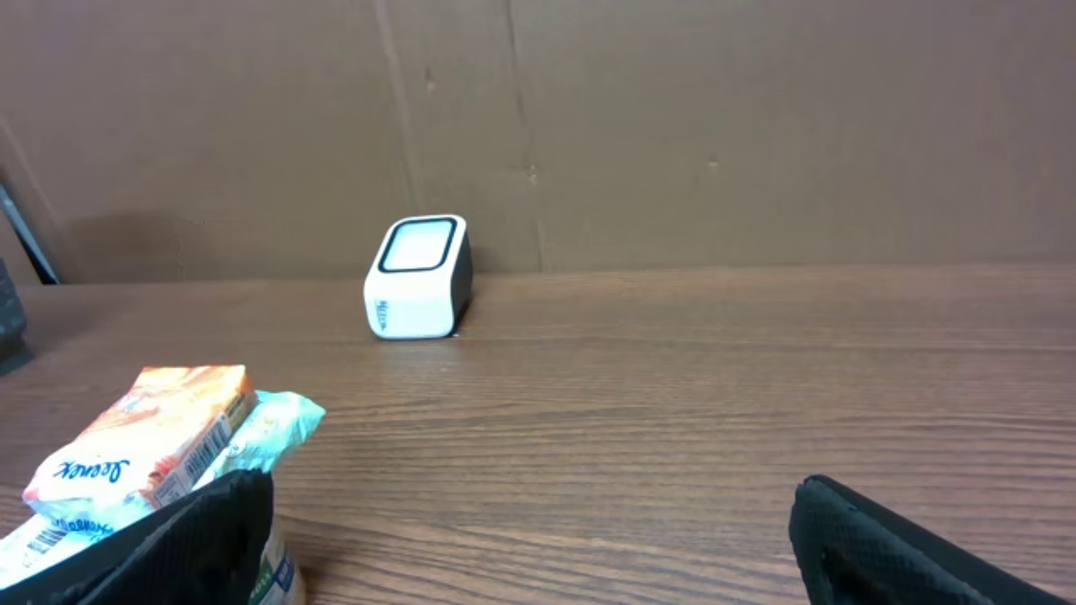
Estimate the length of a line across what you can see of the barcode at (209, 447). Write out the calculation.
Actual size ≈ 2.3 cm
Edge pixels: (188, 475), (224, 429)
Apparent size = sqrt((224 - 188)^2 + (475 - 429)^2) = 58 px
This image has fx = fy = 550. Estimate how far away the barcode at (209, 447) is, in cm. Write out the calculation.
Depth = focal length * actual size / apparent size = 550 * 2.3 / 58 = 21.8 cm
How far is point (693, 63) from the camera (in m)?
0.524
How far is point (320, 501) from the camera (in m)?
0.356
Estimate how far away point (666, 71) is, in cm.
53.3
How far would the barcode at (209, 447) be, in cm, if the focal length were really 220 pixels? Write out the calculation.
Depth = focal length * actual size / apparent size = 220 * 2.3 / 58 = 8.7 cm
